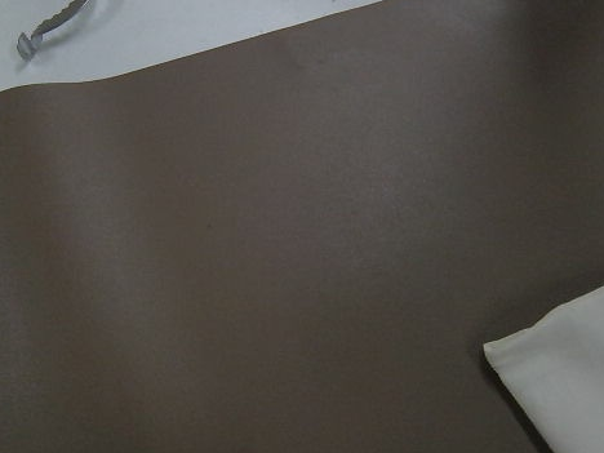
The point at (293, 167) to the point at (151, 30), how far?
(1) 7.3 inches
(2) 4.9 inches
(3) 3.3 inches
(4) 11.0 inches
4
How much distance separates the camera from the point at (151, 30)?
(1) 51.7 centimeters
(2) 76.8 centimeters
1
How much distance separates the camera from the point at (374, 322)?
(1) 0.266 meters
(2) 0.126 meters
1
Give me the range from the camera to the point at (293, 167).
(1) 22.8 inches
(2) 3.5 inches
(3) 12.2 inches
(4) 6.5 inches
3
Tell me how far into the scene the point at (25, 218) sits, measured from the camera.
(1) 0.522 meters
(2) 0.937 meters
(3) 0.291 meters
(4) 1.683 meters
3
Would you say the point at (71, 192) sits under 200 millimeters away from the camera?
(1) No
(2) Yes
1
